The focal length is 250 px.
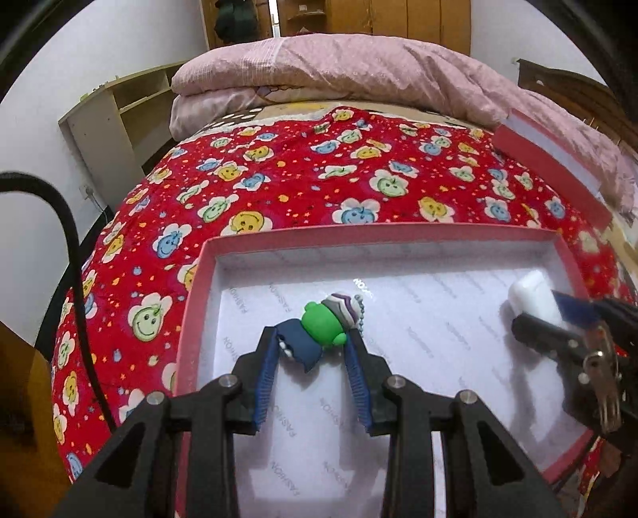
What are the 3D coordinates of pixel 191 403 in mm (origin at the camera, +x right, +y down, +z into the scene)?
(-41, 46, 70)

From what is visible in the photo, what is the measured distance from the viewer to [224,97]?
0.493 metres

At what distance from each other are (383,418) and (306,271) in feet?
0.335

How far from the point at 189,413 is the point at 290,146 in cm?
30.6

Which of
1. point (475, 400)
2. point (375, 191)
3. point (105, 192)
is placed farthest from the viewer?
point (105, 192)

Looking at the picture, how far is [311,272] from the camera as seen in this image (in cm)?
15.2

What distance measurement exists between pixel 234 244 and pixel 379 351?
4.07 inches

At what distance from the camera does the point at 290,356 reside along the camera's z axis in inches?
4.51

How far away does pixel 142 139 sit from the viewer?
1.074 meters

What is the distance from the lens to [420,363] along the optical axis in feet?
0.393

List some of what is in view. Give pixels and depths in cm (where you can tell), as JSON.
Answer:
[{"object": "pink-rimmed box", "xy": [191, 318], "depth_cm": 11.2}, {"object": "red smiley-flower bedspread", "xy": [299, 175], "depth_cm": 23.4}, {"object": "earbud case", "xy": [532, 297]}, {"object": "small figure keychain", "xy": [319, 330], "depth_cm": 11.5}, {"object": "folded pink quilt", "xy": [339, 71], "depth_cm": 44.4}]

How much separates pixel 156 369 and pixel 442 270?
0.198 metres

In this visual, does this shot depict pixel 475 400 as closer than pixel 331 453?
Yes

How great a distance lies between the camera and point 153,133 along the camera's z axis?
1.208 m

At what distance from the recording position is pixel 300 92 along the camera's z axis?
1.619 ft

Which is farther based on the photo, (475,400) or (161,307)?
(161,307)

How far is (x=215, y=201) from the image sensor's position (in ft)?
0.698

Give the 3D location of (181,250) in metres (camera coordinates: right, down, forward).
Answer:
(-0.102, -0.017, 0.177)
